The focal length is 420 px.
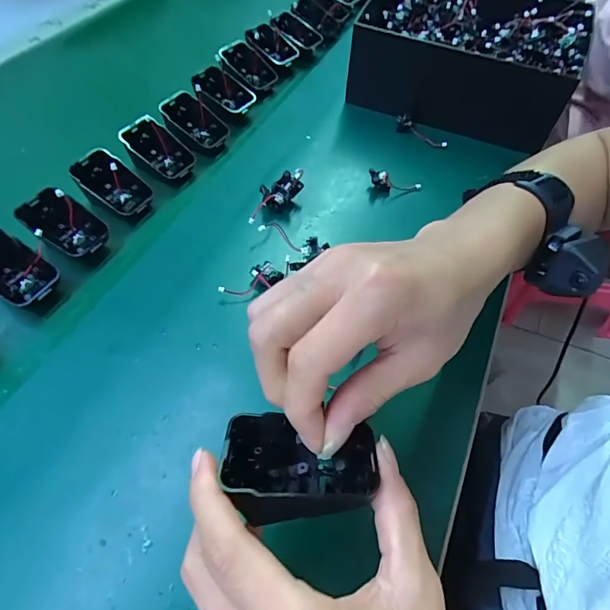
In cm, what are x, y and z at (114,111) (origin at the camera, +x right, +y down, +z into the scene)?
(-46.4, -47.1, 102.0)

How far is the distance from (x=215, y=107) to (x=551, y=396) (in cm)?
109.8

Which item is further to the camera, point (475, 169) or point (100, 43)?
point (100, 43)

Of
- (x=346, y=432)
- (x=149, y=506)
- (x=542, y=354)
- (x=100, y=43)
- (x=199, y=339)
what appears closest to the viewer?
(x=346, y=432)

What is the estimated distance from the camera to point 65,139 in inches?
41.41

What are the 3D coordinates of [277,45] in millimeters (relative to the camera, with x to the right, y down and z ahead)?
(-37, -355, 575)

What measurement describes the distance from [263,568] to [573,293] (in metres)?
0.234

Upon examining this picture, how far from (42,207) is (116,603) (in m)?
0.310

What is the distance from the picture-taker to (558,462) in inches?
13.27

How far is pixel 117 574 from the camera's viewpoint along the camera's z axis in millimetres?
237

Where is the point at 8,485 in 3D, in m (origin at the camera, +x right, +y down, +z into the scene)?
(-0.185, 0.112, 0.261)

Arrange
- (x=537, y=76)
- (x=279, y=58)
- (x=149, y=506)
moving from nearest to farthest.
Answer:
(x=149, y=506)
(x=537, y=76)
(x=279, y=58)

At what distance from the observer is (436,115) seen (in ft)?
1.564

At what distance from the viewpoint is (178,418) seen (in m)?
0.289

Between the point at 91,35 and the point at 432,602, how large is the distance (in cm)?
113.2

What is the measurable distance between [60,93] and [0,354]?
0.902 m

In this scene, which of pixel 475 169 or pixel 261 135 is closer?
pixel 475 169

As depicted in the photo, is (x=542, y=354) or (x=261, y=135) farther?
(x=542, y=354)

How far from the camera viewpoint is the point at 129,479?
10.45 inches

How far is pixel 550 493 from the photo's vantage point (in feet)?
1.010

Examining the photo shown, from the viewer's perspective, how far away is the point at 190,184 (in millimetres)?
443

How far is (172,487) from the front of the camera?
26.4 cm
